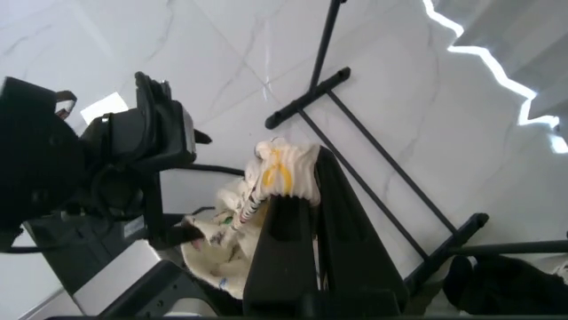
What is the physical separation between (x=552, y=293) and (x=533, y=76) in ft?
3.064

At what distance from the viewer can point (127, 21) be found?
1.140 m

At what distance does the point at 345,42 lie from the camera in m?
1.188

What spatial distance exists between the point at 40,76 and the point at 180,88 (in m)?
0.518

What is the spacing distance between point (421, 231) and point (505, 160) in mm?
452

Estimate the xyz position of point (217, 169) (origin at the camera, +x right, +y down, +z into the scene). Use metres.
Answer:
(-0.216, 0.033, 0.987)

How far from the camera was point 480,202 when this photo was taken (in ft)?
3.331

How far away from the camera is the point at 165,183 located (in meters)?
0.965

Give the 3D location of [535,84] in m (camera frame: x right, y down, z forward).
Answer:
(0.968, -0.282, 1.064)

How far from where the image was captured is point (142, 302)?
436 mm

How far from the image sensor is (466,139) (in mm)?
1086

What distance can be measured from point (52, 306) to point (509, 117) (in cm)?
157.1

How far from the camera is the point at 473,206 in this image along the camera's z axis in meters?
1.009

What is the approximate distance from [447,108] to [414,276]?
653 mm

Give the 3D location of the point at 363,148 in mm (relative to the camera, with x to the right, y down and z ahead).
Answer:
(304, -39, 1052)

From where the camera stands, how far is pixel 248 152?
1.010 meters

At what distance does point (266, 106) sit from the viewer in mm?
1077

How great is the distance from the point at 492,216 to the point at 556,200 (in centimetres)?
26.3
